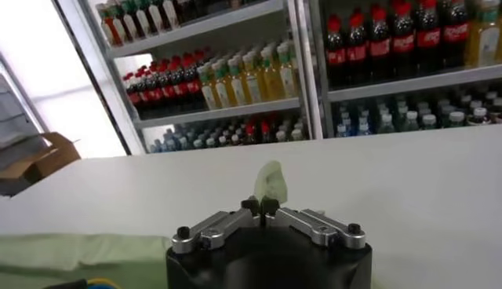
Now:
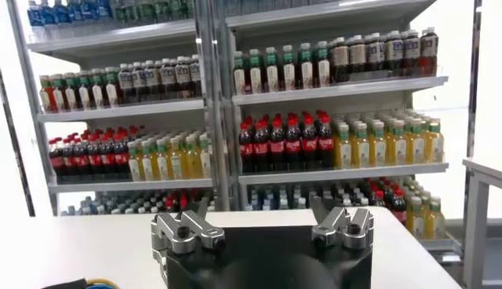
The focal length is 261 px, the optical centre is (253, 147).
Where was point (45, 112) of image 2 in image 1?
[112, 47]
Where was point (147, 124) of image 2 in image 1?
[212, 45]
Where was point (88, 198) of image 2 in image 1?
[169, 131]
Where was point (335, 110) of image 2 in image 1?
out of view
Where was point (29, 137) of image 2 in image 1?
[105, 77]
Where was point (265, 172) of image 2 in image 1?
[363, 83]
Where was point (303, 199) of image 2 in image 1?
[414, 113]
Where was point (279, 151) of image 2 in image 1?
[383, 53]
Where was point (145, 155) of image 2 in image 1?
[218, 80]
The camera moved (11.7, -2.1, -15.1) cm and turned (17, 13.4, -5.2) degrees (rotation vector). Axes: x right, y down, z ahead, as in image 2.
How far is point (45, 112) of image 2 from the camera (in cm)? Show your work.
Match in image 1: (112, 47)
Lens distortion: small
With the camera's turn undone = (112, 47) rotated by (-17, -13.4, 5.2) degrees = (44, 104)
Shift in y = 104 - 112 = -8 px, too small to triangulate
Depth ≈ 127.9 cm
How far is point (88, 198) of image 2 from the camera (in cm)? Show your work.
Match in image 1: (169, 131)
Lens distortion: small
With the camera's turn undone = (169, 131) rotated by (-17, -13.4, 5.2) degrees = (90, 201)
Shift in y = 201 - 198 = 3 px, too small to triangulate
Depth ≈ 144.4 cm
